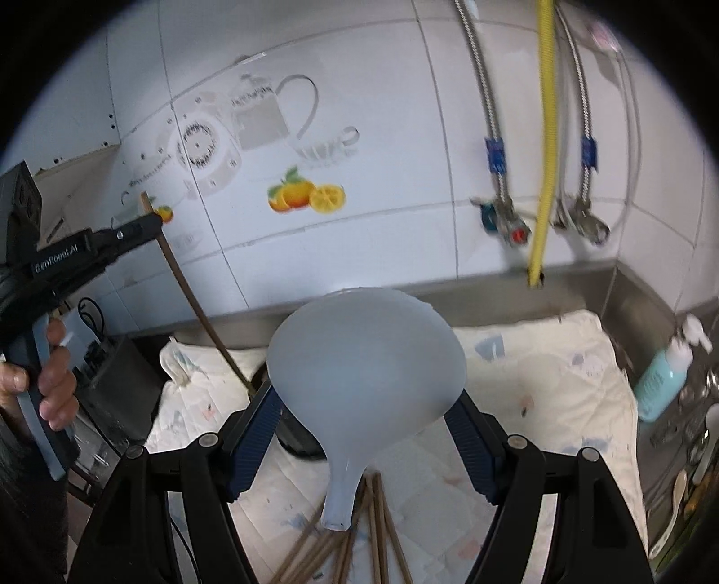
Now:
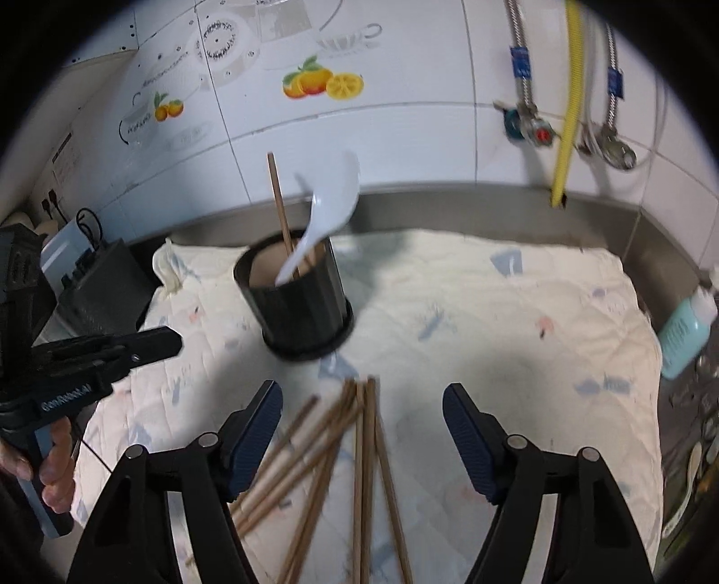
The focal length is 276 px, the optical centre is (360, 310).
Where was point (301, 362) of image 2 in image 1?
[314, 461]
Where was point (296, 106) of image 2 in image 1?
[283, 219]
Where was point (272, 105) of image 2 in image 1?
[259, 218]
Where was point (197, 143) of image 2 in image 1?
[191, 250]
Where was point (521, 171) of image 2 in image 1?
[499, 259]
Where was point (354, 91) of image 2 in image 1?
[337, 203]
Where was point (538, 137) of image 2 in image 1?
[514, 238]
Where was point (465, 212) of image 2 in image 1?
[449, 308]
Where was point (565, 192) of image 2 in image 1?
[542, 270]
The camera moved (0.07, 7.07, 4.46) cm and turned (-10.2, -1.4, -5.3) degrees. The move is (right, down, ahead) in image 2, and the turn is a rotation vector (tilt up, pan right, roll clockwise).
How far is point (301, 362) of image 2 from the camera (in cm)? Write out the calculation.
Match in image 1: (314, 461)
Lens distortion: too large to triangulate
Depth ≈ 29.8 cm
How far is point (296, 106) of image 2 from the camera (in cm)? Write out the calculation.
Match in image 1: (283, 219)
Lens distortion: too large to triangulate
Depth ≈ 27.1 cm
